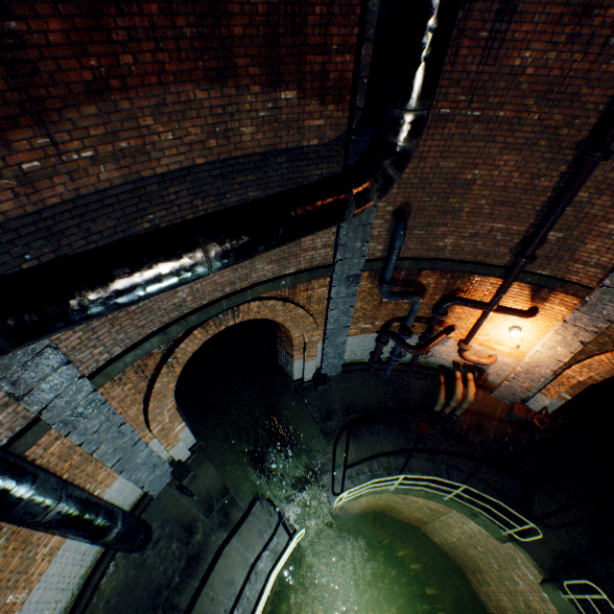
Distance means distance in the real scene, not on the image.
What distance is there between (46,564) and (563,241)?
11036mm

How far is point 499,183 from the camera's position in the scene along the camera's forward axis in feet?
18.5

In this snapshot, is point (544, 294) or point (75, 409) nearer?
point (75, 409)

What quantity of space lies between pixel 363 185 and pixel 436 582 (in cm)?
1706

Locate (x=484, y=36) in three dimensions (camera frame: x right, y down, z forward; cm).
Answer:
(241, -368, 419)

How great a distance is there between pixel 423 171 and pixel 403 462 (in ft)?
24.6

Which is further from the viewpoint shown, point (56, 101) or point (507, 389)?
point (507, 389)

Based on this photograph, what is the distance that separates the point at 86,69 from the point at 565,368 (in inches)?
421

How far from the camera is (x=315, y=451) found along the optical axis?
8.77 meters

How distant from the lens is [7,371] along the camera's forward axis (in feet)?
11.4

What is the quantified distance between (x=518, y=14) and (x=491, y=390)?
8.99 meters

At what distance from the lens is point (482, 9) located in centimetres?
398

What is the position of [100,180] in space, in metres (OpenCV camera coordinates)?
(-2.37, -1.45, 3.52)

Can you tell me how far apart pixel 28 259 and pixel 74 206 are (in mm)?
756

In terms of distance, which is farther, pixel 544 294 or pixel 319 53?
pixel 544 294

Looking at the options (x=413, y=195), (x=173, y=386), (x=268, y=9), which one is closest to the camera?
(x=268, y=9)

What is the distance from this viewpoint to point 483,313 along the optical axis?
743 cm

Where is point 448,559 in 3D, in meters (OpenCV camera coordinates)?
(5.30, 9.48, 11.51)

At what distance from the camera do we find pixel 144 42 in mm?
3102

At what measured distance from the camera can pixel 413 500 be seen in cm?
987

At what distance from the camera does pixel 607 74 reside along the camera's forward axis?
4352 mm

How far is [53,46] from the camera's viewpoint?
2.72 m

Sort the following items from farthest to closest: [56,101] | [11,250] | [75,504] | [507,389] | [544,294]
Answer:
[507,389] > [544,294] > [75,504] > [11,250] > [56,101]
